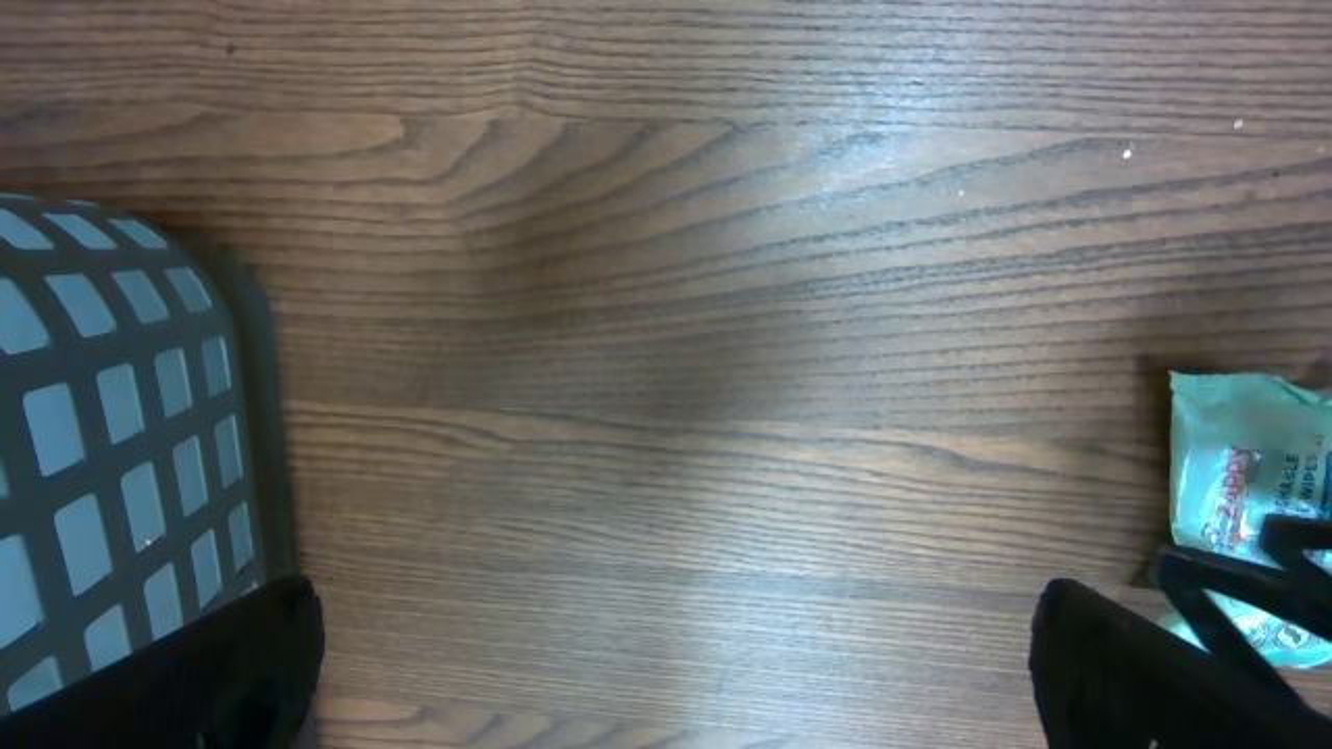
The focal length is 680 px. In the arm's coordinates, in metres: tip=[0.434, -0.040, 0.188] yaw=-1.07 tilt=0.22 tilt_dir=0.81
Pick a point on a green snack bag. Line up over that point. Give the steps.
Green snack bag: pixel (1251, 425)
Spot straight below the gripper: (698, 345)
Error right in the picture ≈ 0.209 m
Error up in the picture ≈ -0.022 m
Picture right, in the arm's axes = (cos(yaw), sin(yaw)) = (cos(-1.07), sin(-1.07)) = (0.480, -0.877)
Picture up, in the arm's axes = (-sin(yaw), cos(yaw)) = (0.877, 0.480)
Move = error right × picture right + error up × picture up = 0.209 × (0.480, -0.877) + (-0.022) × (0.877, 0.480) = (0.081, -0.194) m
New position = tip + move = (0.434, -0.040) + (0.081, -0.194) = (0.515, -0.234) m
Distance to move = √(0.081² + (-0.194)²) = 0.210 m
Lined up before the move (within 0.02 m)? 0.210 ≥ 0.02, so no
